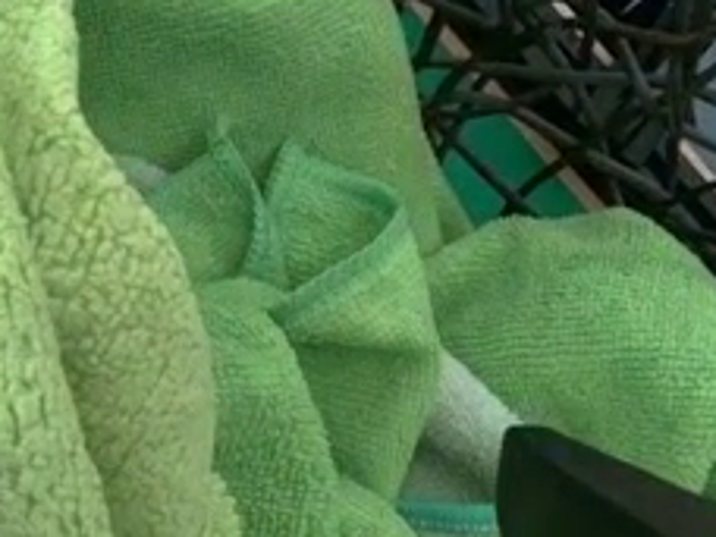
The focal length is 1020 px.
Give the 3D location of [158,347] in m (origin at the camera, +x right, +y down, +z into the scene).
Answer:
(-0.028, 0.011, 0.138)

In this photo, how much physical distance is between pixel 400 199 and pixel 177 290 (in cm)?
11.4

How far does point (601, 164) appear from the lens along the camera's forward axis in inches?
11.83

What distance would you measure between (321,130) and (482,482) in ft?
0.30

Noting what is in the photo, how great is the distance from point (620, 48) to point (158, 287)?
170mm

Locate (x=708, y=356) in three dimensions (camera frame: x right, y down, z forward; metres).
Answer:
(0.075, 0.020, 0.244)

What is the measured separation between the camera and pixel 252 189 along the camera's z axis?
9.68 inches

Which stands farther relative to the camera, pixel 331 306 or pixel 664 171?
pixel 664 171

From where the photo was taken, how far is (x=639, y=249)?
0.875 ft

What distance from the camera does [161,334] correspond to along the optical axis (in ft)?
0.45

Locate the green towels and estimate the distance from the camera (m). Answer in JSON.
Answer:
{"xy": [180, 390], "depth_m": 0.141}

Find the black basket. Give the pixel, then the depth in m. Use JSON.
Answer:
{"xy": [620, 108], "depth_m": 0.294}

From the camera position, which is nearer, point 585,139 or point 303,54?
point 303,54

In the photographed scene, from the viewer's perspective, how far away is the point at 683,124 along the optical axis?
0.913 ft

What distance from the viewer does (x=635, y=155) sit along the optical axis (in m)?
0.30

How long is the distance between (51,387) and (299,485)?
91 mm

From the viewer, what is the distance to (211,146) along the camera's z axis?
0.24m

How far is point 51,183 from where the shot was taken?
13.2 cm
